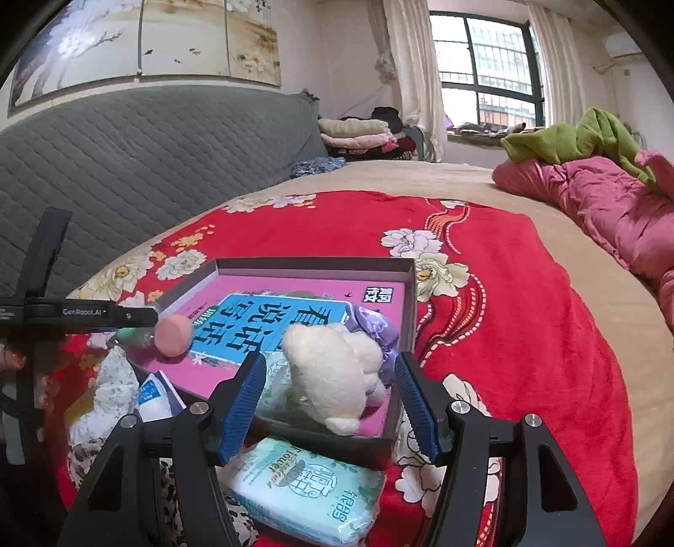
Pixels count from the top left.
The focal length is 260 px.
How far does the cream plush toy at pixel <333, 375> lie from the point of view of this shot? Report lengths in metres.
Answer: 0.115 metres
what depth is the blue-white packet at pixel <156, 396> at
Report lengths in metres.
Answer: 0.142 metres
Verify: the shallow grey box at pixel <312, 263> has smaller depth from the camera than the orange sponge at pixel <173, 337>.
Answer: no
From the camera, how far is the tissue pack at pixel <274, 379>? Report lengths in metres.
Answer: 0.164 metres
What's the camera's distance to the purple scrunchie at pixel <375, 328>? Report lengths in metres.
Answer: 0.163 metres
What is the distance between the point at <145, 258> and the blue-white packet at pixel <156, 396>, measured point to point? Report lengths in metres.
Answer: 0.434 metres
